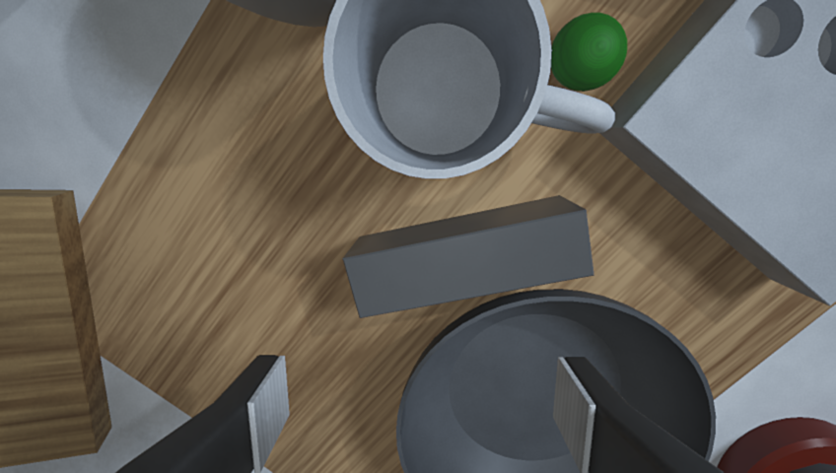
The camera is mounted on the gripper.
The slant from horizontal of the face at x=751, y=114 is 0 deg.
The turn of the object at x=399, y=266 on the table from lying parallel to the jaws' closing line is 13 deg.
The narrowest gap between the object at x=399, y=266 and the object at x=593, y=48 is 5.3 centimeters.
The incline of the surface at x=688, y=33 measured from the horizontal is 90 deg.
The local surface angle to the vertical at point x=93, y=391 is 21 deg.
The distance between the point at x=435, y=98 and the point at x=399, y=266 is 9.0 centimeters.
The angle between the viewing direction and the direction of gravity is 15 deg.
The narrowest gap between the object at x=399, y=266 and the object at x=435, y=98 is 3.3 centimeters.
